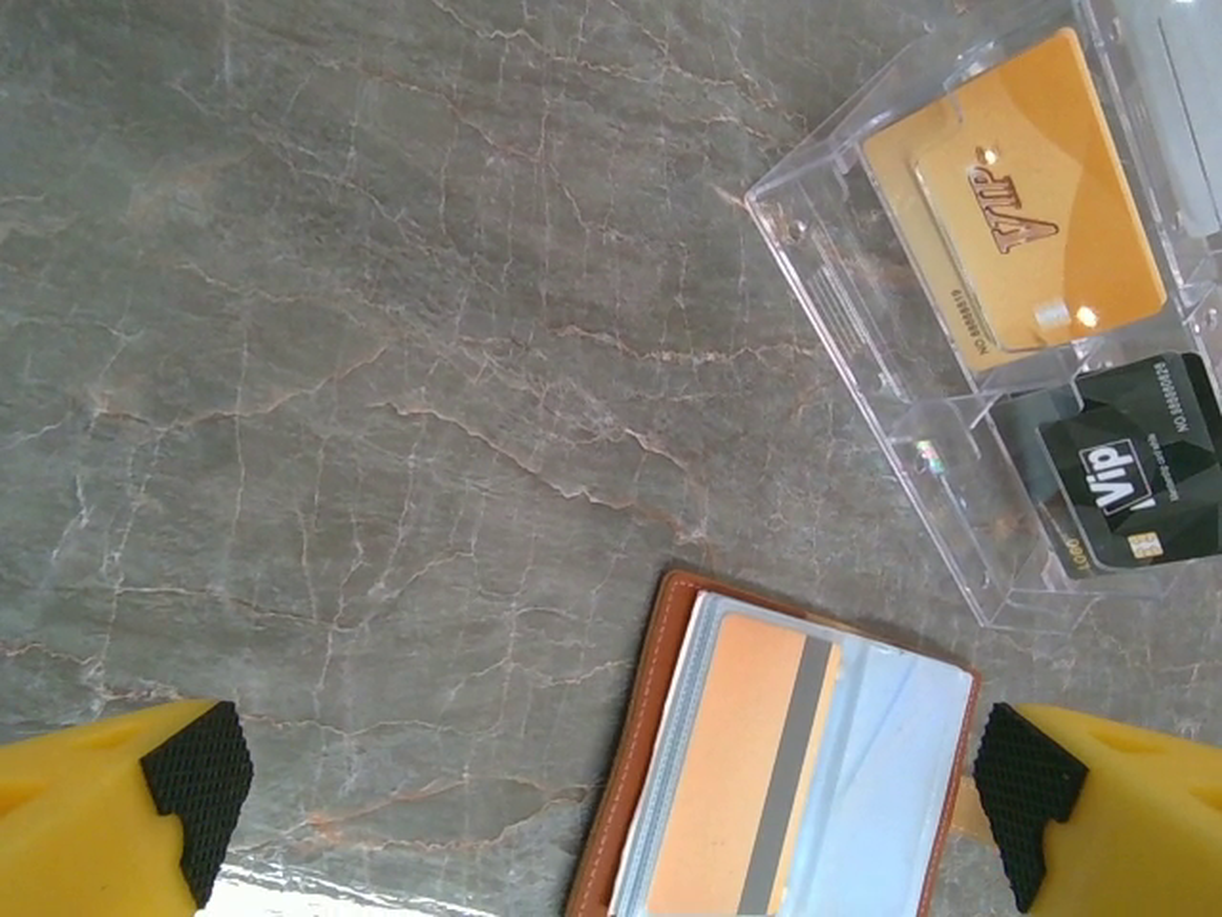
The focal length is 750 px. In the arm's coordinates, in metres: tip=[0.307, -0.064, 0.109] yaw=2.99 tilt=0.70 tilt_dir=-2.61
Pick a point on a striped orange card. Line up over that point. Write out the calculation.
Striped orange card: pixel (741, 765)
Spot straight below the gripper: (386, 597)
Offset right in the picture ≈ 0.100 m
Offset up in the picture ≈ -0.061 m
Picture right, in the arm's axes = (cos(yaw), sin(yaw)) = (cos(2.99), sin(2.99)) = (-0.989, 0.151)
Picture up, in the arm's axes = (-sin(yaw), cos(yaw)) = (-0.151, -0.989)
Move = offset right × picture right + offset up × picture up = 0.100 × (-0.989, 0.151) + (-0.061) × (-0.151, -0.989) = (-0.090, 0.075) m
New position = tip + move = (0.307, -0.064) + (-0.090, 0.075) = (0.217, 0.011) m
Distance to move = √((-0.090)² + 0.075²) = 0.117 m
Lined up already (within 0.02 m)? 0.117 ≥ 0.02, so no
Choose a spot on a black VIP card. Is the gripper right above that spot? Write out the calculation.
Black VIP card: pixel (1127, 470)
Spot straight below the gripper: (386, 597)
Offset right in the picture ≈ 0.233 m
Offset up in the picture ≈ 0.022 m
Picture right, in the arm's axes = (cos(yaw), sin(yaw)) = (cos(2.99), sin(2.99)) = (-0.989, 0.151)
Picture up, in the arm's axes = (-sin(yaw), cos(yaw)) = (-0.151, -0.989)
Move = offset right × picture right + offset up × picture up = 0.233 × (-0.989, 0.151) + 0.022 × (-0.151, -0.989) = (-0.234, 0.013) m
New position = tip + move = (0.307, -0.064) + (-0.234, 0.013) = (0.073, -0.051) m
Distance to move = √((-0.234)² + 0.013²) = 0.234 m
Lined up (within 0.02 m)? 0.234 ≥ 0.02, so no
